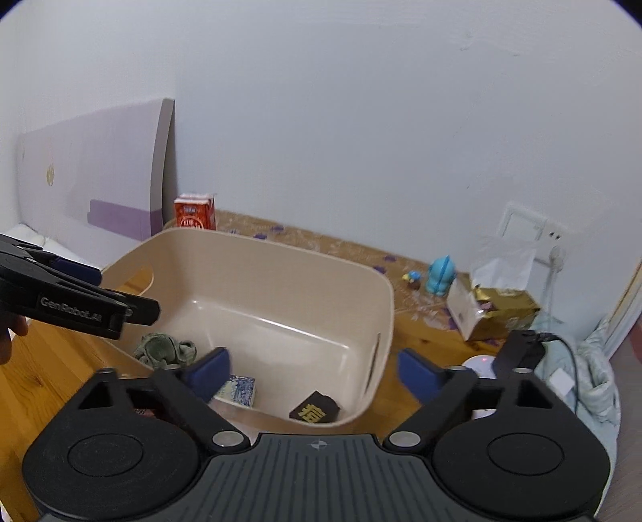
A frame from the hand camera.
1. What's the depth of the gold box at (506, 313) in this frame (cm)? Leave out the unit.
38.1
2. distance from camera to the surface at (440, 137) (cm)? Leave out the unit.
46.4
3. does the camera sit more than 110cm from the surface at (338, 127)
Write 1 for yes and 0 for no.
0
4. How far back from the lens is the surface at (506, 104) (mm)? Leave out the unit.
382
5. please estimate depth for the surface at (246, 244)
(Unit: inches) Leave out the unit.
14.0
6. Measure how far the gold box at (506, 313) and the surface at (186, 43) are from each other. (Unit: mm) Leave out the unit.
868
